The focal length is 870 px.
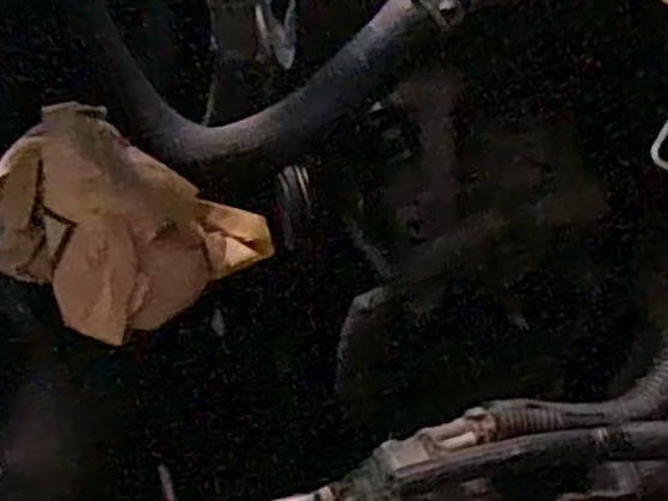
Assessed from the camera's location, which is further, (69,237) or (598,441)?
(598,441)

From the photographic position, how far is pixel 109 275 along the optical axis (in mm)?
310

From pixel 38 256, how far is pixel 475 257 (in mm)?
227

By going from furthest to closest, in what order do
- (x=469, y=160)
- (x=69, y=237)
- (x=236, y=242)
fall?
(x=469, y=160) > (x=236, y=242) > (x=69, y=237)

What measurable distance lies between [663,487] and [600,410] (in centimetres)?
5.5

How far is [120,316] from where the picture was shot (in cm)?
31.2

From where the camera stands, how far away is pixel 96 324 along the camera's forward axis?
308mm

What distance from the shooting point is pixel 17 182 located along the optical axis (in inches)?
12.27

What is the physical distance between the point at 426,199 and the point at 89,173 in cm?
18.8

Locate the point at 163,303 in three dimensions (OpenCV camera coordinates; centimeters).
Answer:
(-6.3, 1.9, 32.2)

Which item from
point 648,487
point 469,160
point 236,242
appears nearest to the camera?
point 236,242

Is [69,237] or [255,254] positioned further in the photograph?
[255,254]

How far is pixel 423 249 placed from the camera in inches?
17.40

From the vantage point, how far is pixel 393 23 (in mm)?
347

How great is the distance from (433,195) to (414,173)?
0.58 inches

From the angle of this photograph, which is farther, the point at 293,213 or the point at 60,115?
the point at 293,213

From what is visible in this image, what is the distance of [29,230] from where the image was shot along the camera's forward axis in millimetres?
308

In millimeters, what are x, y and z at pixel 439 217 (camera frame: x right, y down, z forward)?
(53, -17, 443)

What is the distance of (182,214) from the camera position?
32.7 centimetres

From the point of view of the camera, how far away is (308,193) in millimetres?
430

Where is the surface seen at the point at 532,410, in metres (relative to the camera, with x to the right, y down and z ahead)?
(0.080, 0.065, 0.359)

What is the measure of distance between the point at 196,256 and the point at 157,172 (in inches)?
1.37

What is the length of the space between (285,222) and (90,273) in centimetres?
14.3
